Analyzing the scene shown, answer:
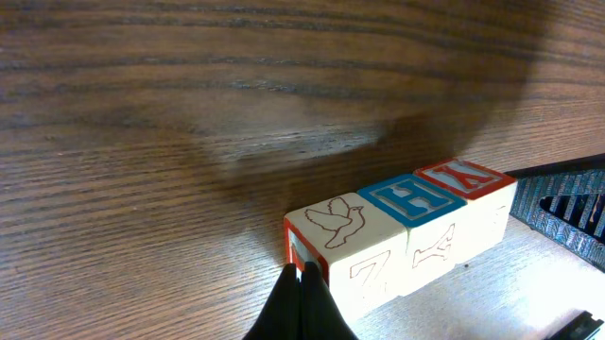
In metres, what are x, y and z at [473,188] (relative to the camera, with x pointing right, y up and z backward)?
(0.065, -0.007, -0.118)

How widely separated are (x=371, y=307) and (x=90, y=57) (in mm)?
105

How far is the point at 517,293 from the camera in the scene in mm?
263

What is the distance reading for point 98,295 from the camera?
8.8 centimetres

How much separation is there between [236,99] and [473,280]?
204 millimetres

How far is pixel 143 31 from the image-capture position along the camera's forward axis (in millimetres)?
71

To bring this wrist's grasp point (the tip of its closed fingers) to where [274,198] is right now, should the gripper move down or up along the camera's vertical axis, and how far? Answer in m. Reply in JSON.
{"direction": "up", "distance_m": 0.024}

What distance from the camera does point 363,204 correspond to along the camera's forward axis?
112 millimetres

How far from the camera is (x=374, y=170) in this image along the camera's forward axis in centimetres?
12.4

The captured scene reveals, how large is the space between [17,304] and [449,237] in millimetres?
130

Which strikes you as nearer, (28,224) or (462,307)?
(28,224)

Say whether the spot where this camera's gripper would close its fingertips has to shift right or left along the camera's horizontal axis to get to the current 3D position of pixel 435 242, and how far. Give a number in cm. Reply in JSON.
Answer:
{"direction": "right", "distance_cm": 4.7}

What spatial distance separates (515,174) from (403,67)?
0.074 m

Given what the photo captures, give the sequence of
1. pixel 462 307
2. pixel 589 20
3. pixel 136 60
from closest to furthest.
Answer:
pixel 136 60, pixel 589 20, pixel 462 307

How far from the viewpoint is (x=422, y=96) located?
122 millimetres

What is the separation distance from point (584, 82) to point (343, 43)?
0.592 ft

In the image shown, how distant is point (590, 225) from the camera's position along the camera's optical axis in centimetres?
12.0

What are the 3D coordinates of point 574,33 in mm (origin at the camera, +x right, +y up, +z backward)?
(142, 72, -159)

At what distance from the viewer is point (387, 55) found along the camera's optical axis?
0.350 ft

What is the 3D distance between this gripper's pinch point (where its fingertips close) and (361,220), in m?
0.028

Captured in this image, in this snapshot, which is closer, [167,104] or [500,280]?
[167,104]

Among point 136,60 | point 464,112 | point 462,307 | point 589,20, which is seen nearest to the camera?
point 136,60

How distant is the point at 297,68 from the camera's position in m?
0.093

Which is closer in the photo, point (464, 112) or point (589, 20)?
point (464, 112)

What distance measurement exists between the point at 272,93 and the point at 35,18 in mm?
55

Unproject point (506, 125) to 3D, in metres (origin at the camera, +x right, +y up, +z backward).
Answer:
(0.106, 0.024, -0.159)

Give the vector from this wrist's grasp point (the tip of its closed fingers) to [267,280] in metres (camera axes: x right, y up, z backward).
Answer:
(-0.013, -0.009, -0.022)
